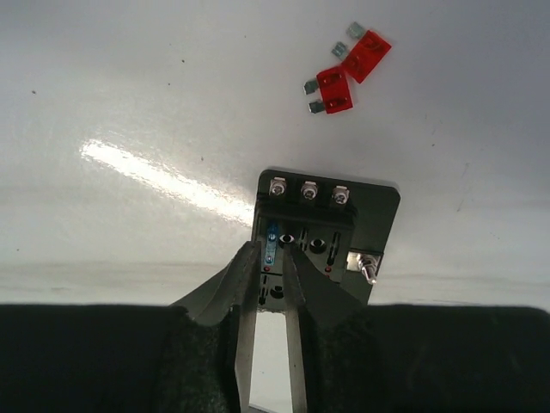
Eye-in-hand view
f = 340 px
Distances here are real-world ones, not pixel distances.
Input: Tell me how far it is between the point at [357, 168] and the point at [170, 217].
Output: 102 mm
Input: Find which of the point at [170, 217] and the point at [265, 106] lies farther from the camera.
Output: The point at [170, 217]
Input: what is distance of the point at [357, 168] to the camera
Output: 166 mm
Input: what depth is the point at [64, 120] at
Output: 162 mm
Input: Please report the distance between the lens and the point at [279, 263].
Output: 168 mm
